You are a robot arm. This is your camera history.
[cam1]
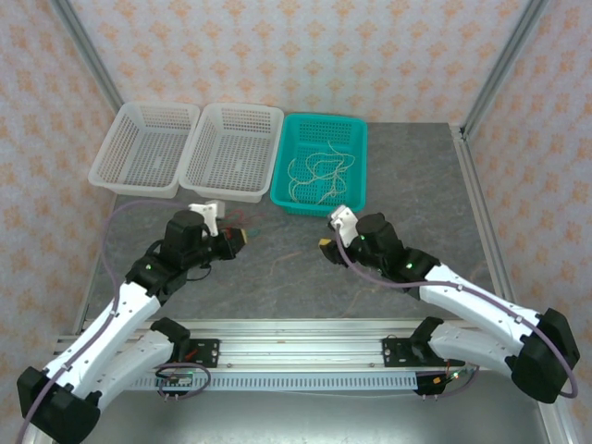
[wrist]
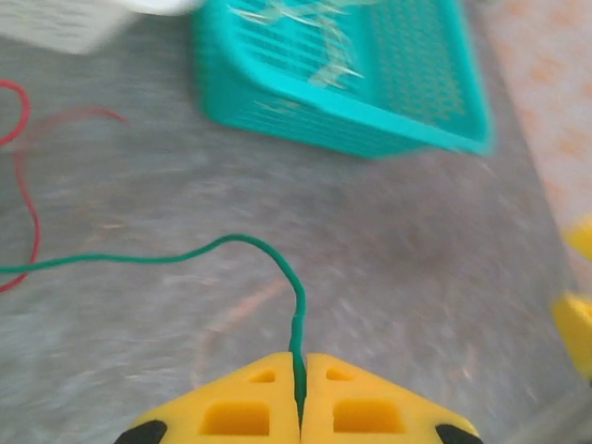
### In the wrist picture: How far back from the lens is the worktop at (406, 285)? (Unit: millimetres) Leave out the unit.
402

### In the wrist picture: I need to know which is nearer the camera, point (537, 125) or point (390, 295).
point (390, 295)

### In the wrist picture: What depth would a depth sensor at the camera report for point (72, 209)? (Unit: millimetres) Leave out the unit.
247

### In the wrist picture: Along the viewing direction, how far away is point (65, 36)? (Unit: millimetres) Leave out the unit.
243

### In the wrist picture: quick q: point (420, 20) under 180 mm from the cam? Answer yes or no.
no

